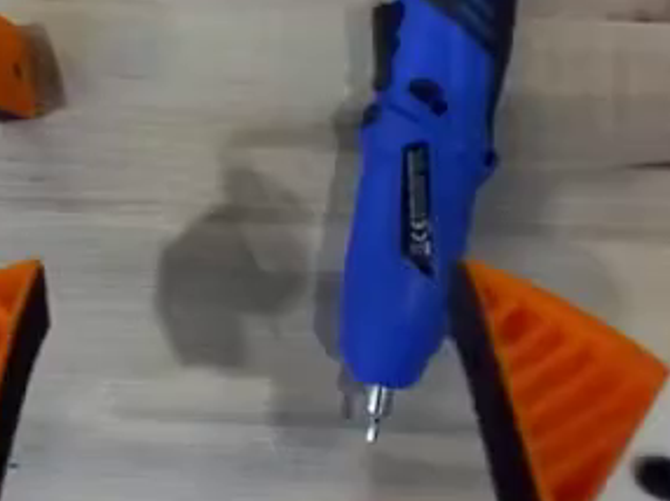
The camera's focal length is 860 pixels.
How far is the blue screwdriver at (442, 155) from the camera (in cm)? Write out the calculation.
Physical size ≈ 5.3 cm
Endpoints: (363, 146), (495, 161)
Size in pixels = √((495 − 363)² + (161 − 146)²) = 133 px
Distance = focal length × physical size ÷ size in pixels = 860 × 5.3 ÷ 133 = 34.3 cm
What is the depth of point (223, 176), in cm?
37.0
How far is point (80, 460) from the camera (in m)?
0.384
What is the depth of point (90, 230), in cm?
37.6
